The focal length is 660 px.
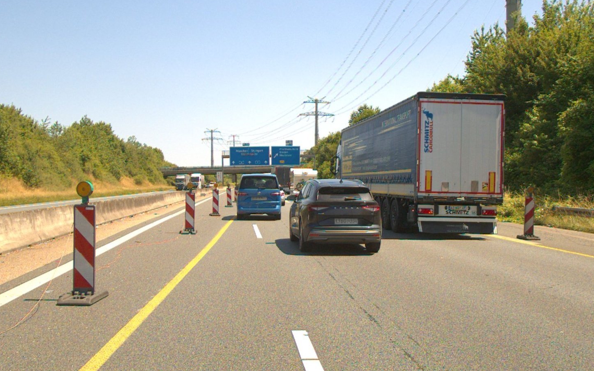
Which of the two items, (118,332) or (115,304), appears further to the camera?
(115,304)

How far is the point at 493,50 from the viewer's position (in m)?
55.1

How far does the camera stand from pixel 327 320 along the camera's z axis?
7383 mm

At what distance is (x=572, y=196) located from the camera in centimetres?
2676

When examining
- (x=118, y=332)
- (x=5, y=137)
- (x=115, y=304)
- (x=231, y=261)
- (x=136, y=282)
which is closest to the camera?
(x=118, y=332)

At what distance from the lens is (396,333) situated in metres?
6.85

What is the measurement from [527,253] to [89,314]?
1029cm

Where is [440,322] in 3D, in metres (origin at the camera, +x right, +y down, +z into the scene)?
(1.59, 1.44, 7.33)

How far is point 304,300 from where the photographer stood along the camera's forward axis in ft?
28.2

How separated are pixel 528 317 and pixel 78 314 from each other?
524cm

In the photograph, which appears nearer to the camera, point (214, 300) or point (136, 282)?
point (214, 300)

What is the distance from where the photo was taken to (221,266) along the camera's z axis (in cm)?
1212

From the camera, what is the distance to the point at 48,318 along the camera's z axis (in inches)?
289

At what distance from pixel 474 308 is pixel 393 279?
2.47m

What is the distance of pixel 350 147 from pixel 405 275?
18891mm

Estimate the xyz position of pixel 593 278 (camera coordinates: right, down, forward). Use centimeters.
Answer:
(486, 146, 1084)

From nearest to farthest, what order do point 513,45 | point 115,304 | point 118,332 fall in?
1. point 118,332
2. point 115,304
3. point 513,45

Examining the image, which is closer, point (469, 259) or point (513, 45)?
point (469, 259)

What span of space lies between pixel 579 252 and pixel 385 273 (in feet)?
20.7

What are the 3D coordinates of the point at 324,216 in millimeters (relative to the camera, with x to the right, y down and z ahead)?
(568, 635, 13980)

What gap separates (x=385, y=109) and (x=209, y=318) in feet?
54.9

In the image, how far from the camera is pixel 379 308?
26.5ft

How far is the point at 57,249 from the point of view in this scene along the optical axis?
1469 centimetres
